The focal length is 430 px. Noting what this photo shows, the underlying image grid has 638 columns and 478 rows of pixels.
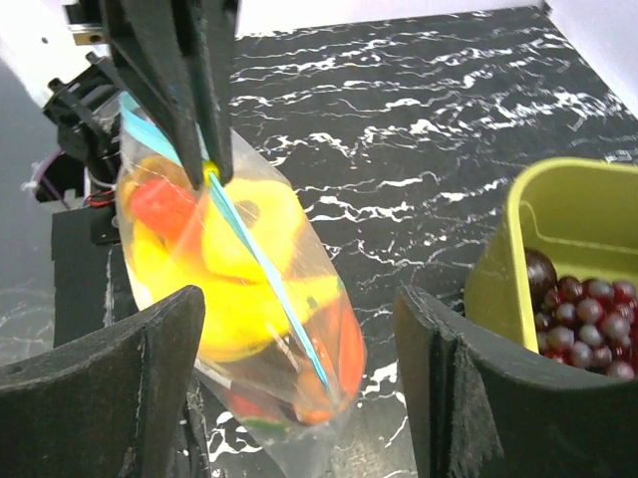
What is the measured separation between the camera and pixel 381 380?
0.426 meters

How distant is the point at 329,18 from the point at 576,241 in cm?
53.9

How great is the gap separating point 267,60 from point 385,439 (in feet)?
1.822

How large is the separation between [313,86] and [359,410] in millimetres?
460

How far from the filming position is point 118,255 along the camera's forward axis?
0.477 m

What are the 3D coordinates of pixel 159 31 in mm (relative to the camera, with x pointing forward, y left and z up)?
(175, 65, 84)

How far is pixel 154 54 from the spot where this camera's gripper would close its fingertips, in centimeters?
11.6

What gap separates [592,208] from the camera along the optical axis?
40.6cm

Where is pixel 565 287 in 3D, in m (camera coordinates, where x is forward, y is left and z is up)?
(0.388, -0.224, -0.044)

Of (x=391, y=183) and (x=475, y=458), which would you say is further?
(x=391, y=183)

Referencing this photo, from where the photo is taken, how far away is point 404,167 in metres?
0.574

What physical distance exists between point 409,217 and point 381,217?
35 millimetres

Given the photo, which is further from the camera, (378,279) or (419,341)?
(378,279)

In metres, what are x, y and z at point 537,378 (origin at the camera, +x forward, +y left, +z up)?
(0.063, -0.032, -0.021)

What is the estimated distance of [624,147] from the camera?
2.053 feet

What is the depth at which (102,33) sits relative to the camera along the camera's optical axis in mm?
210

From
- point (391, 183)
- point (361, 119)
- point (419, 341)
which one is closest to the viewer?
point (419, 341)

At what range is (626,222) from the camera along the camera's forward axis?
419 millimetres

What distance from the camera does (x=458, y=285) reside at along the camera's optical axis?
488 mm

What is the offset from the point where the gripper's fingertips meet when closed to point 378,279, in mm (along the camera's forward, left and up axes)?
(336, -74, -27)

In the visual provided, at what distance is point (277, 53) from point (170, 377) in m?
0.657

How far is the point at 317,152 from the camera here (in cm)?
57.8

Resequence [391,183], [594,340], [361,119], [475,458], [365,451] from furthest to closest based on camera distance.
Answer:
1. [361,119]
2. [391,183]
3. [365,451]
4. [594,340]
5. [475,458]

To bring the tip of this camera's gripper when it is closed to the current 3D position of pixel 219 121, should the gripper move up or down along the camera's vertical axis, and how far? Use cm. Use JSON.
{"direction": "up", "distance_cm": 7.4}

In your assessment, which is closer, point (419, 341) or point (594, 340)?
point (419, 341)

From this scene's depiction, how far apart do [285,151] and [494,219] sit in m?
0.282

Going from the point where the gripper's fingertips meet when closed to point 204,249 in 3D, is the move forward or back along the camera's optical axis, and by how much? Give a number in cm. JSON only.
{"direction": "forward", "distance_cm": 7.0}
